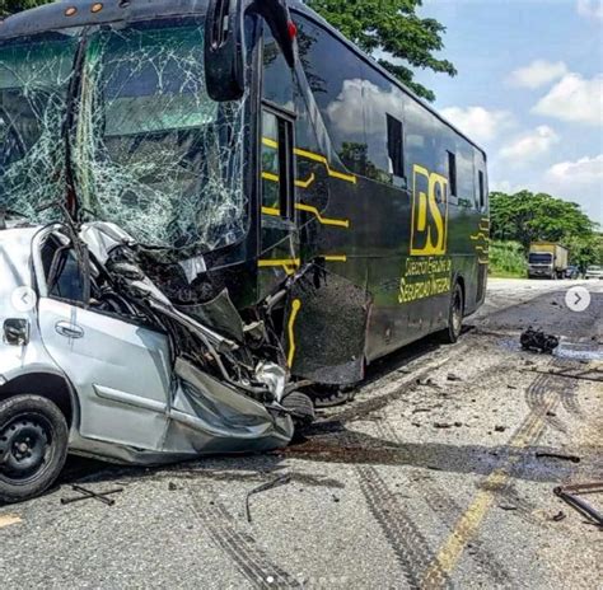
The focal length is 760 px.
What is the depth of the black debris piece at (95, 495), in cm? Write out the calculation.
Edge pixels: (60, 498), (115, 500)
Real size ≈ 33.5 cm
Apparent size = √((115 - 60)² + (500 - 498)²) = 55 px
Depth = focal length × real size / apparent size = 760 × 33.5 / 55 = 462.9 cm
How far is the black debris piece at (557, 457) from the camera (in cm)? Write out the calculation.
Edge pixels: (535, 454), (580, 459)
Real size ≈ 35.7 cm
Apparent size = √((580 - 535)² + (459 - 454)²) = 45 px
Depth = focal length × real size / apparent size = 760 × 35.7 / 45 = 602.9 cm
